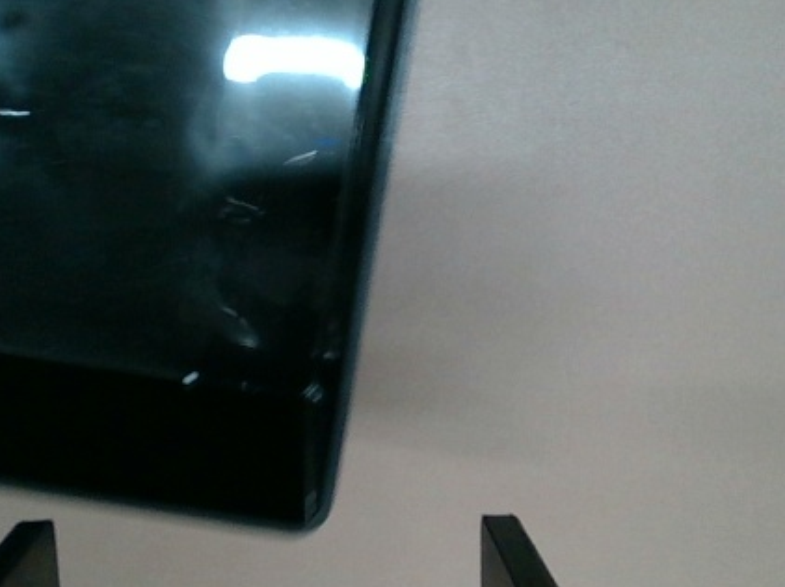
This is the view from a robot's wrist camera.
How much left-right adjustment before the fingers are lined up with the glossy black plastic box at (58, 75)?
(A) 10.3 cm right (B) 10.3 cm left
B
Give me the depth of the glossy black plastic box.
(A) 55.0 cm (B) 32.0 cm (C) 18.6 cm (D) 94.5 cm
B
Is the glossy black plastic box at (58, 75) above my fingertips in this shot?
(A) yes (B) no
A
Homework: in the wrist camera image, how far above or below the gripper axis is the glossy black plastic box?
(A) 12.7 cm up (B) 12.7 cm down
A
